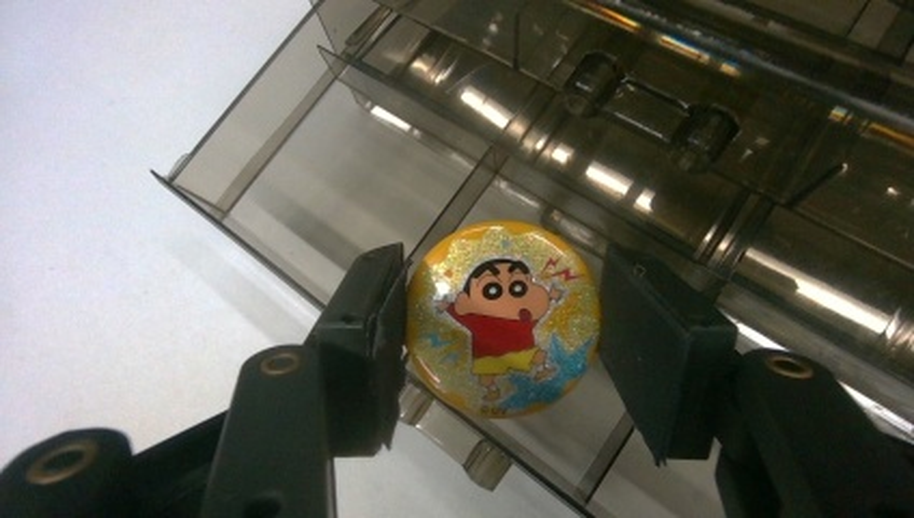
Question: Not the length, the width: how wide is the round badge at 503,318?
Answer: About 1.4 inches.

